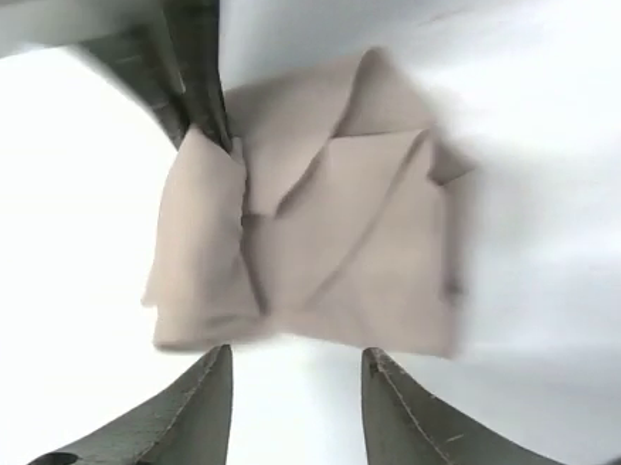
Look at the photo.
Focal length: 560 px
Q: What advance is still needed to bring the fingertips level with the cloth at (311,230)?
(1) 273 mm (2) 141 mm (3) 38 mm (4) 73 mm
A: 4
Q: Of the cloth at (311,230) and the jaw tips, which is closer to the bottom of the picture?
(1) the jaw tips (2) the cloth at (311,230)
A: 1
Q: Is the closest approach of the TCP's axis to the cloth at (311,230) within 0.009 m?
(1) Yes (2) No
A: 2
